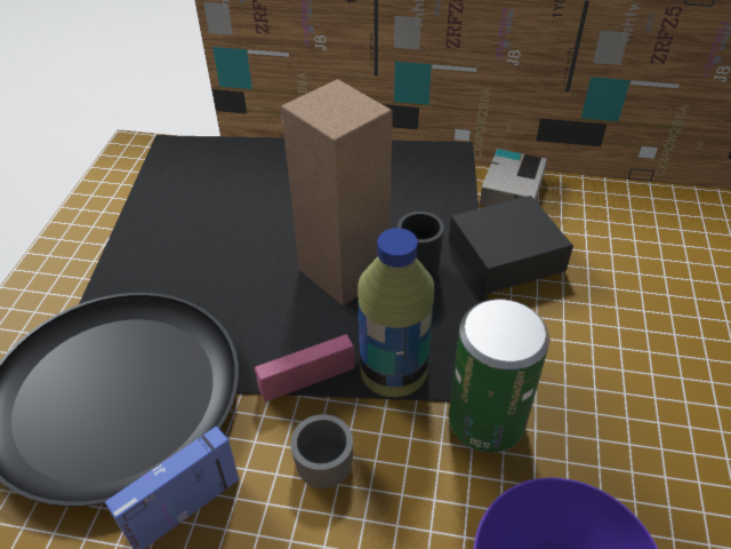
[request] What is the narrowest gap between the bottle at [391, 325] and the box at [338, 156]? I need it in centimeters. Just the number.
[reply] 6.1
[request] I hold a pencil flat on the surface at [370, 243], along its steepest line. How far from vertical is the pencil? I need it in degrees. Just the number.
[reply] 0
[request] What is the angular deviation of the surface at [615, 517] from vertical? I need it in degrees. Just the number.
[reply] 25
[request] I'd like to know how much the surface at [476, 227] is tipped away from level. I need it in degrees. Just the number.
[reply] 0
